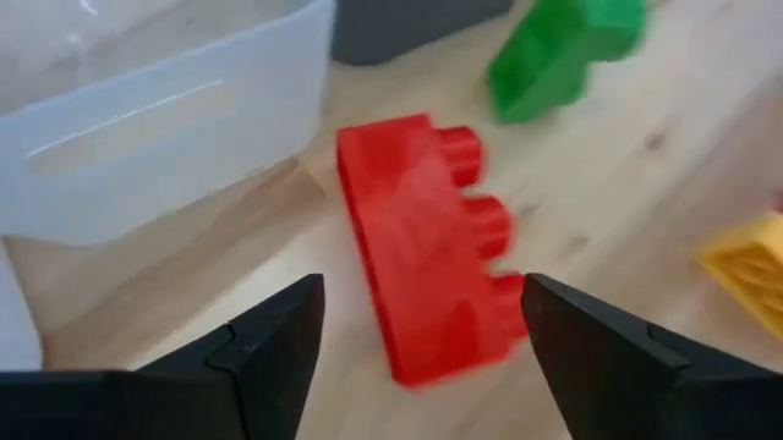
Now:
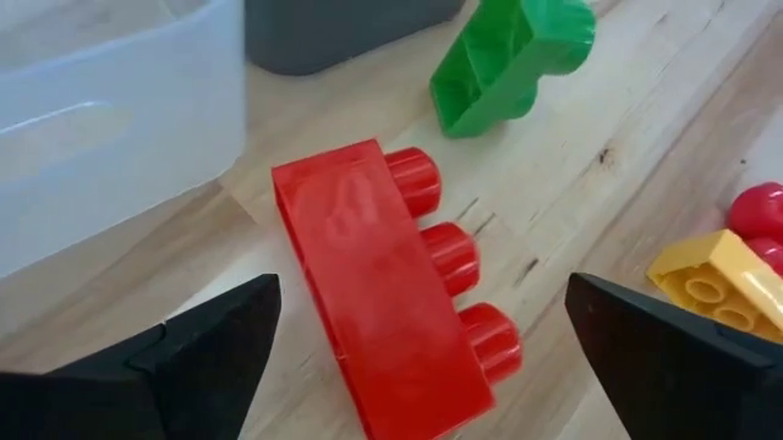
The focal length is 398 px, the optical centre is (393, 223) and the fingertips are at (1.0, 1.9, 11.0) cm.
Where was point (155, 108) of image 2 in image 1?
[260, 89]
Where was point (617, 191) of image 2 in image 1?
[668, 175]
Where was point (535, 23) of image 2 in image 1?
[587, 12]
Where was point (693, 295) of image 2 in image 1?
[740, 276]
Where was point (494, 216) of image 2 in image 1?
[544, 195]
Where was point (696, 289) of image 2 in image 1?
[745, 270]
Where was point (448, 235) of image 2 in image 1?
[486, 205]
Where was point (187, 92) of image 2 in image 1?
[286, 77]
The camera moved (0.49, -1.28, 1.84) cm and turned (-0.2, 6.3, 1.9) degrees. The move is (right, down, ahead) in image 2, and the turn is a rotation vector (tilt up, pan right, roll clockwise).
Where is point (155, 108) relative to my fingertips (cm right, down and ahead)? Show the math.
Match in image 1: (260, 89)
Lens distortion: small
Without the rotation = (260, 89) rotated by (0.2, -6.3, -1.9) degrees = (204, 87)
Parallax in x = 204 - 155 = 49 px
Pixels from centre = 204 - 393 = -189 px
Depth = (focal length * move right - pixels from centre * move ahead) / parallax = (398 * 0.49 - (-189) * 1.84) / 49 = (195.02 - (-347.76)) / 49 = 542.78 / 49 = 11.1 cm
Right of the camera = (x - centre x) * depth / focal length = (155 - 393) * 11.1 / 398 = -6.6 cm
Down from the camera = (y - centre y) * depth / focal length = (108 - 223) * 11.1 / 398 = -3.2 cm
From the fingertips = (right, down, depth) - fingertips = (-6.6, -3.2, 11.1) - (1.0, 1.9, 11.0) = (-7.6, -5.1, 0.1) cm
Between the fingers? no
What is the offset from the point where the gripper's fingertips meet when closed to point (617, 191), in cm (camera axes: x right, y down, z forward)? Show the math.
Match in image 1: (668, 175)
Lens distortion: small
Without the rotation = (668, 175) rotated by (0.2, -6.3, -1.9) degrees = (606, 169)
Parallax in y = 169 - 191 = -22 px
Pixels from centre = 169 - 223 = -54 px
Depth = (focal length * move down - pixels from centre * move ahead) / parallax = (398 * (-1.28) - (-54) * 1.84) / (-22) = (-509.44 - (-99.36)) / (-22) = -410.08 / (-22) = 18.6 cm
Right of the camera = (x - centre x) * depth / focal length = (617 - 393) * 18.6 / 398 = 10.5 cm
Down from the camera = (y - centre y) * depth / focal length = (191 - 223) * 18.6 / 398 = -1.5 cm
From the fingertips = (right, down, depth) - fingertips = (10.5, -1.5, 18.6) - (1.0, 1.9, 11.0) = (9.5, -3.4, 7.6) cm
Between the fingers? no
